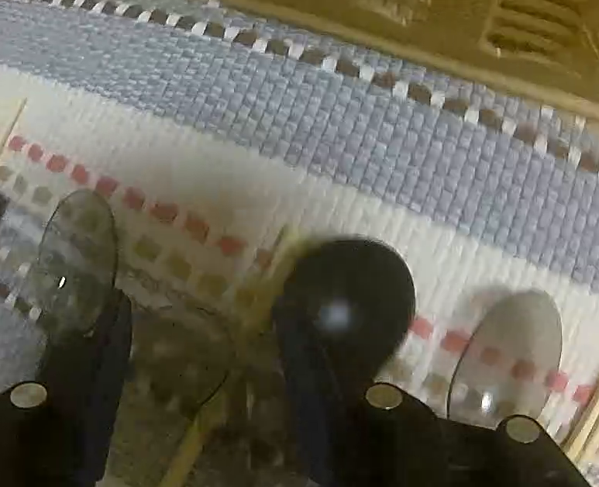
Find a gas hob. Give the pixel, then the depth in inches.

I can't tell, because I don't see any gas hob.

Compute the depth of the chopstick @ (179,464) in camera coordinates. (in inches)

It's about 5.8 inches away.

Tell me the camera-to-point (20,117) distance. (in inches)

Looks like 6.8 inches.

